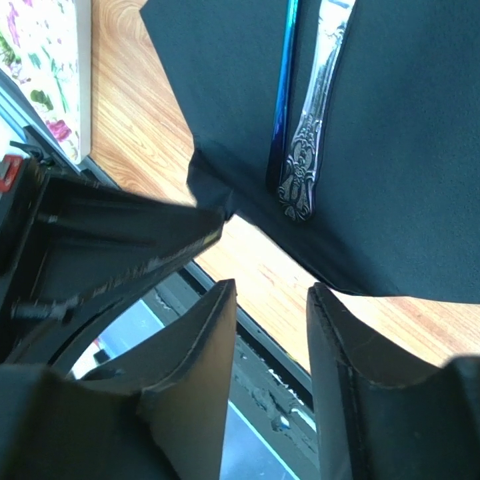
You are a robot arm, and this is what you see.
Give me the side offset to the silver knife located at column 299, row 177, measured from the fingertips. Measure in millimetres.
15 mm right.
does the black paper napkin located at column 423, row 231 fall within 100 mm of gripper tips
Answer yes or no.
Yes.
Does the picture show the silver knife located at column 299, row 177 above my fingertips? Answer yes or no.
Yes.
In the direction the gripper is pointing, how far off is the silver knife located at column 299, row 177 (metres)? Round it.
Approx. 0.09 m.
